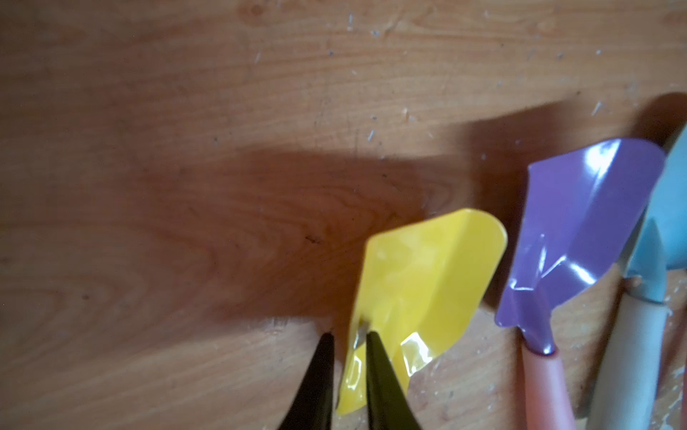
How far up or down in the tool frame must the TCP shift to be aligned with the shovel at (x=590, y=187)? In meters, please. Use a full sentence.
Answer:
For the arm to point straight at the shovel at (x=590, y=187), its up/down shift in the tool frame is 0.048 meters up.
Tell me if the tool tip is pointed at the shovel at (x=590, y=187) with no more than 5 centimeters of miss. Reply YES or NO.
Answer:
NO
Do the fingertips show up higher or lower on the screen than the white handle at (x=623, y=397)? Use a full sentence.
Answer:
In the picture, the fingertips appear higher than the white handle at (x=623, y=397).
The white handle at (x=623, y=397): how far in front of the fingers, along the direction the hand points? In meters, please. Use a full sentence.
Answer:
Only counting the approach direction, the white handle at (x=623, y=397) is forward of the fingertip plane by 0.022 meters.
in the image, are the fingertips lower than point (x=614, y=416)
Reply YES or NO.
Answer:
NO.
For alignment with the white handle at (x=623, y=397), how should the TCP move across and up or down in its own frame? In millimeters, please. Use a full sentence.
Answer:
To center the white handle at (x=623, y=397) on the tool axis, the gripper moves 173 millimeters right and 80 millimeters down.
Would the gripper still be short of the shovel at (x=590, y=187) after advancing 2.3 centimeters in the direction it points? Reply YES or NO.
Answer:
YES
